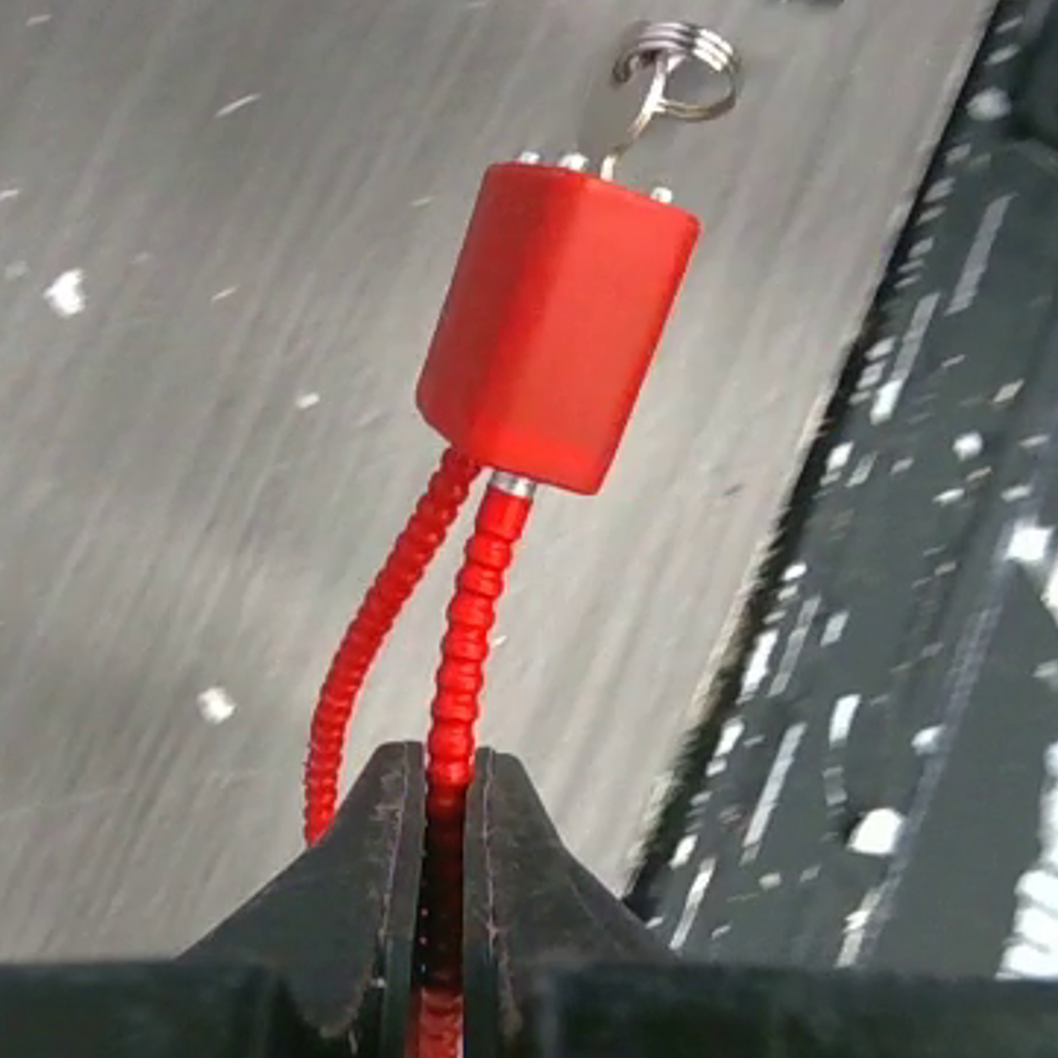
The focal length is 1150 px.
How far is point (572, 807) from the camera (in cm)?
30.2
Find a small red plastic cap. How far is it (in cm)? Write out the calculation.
Location: (572, 268)
Endpoints: (503, 471), (600, 179)
Size in the image = sqrt((600 - 503)**2 + (471 - 179)**2) = 308 px
Real size ~ 3.0 cm
Depth = focal length * real size / size in the image = 1150 * 3.0 / 308 = 11.2 cm
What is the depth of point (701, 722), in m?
0.312
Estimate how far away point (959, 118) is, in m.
0.334
